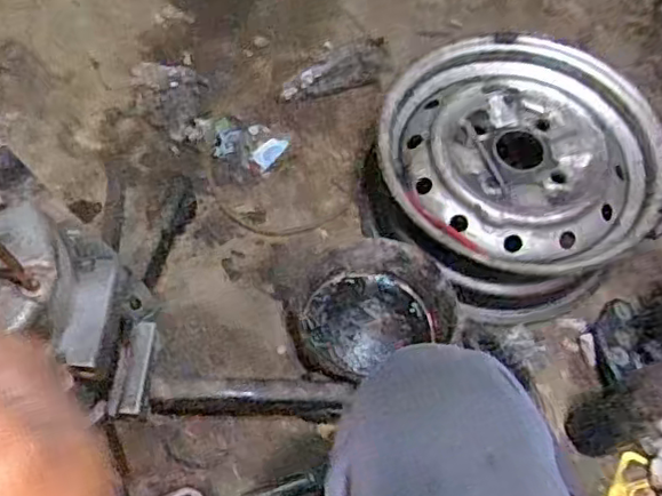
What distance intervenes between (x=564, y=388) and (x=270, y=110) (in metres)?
0.563

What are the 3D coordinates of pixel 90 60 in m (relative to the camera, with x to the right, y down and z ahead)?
(-0.373, -0.287, 1.078)

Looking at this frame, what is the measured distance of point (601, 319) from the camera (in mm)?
969

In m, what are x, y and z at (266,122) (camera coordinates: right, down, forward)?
(-0.100, -0.183, 1.067)

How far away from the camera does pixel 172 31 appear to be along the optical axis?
44.62 inches

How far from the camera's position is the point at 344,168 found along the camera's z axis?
1.035 metres

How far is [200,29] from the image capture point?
115.0 centimetres

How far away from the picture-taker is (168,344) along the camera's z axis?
0.861m

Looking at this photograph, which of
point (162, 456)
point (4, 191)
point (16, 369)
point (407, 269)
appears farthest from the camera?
point (407, 269)

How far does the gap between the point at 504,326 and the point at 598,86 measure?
0.330 meters

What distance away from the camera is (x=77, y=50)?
1.083m

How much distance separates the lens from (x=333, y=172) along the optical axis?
1.032 meters

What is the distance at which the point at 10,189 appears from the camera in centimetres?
49.5

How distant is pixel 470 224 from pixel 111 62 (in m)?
0.604

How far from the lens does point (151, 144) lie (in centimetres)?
102.8

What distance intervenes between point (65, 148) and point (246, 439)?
1.661 ft

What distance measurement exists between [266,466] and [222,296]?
233 mm

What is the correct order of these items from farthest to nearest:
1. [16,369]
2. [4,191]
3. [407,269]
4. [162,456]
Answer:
[407,269]
[162,456]
[4,191]
[16,369]

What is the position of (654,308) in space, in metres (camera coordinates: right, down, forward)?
(0.383, 0.077, 0.896)

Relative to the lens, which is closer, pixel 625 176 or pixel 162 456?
pixel 162 456

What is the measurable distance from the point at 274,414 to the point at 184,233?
0.292 meters

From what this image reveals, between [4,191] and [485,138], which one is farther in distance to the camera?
[485,138]
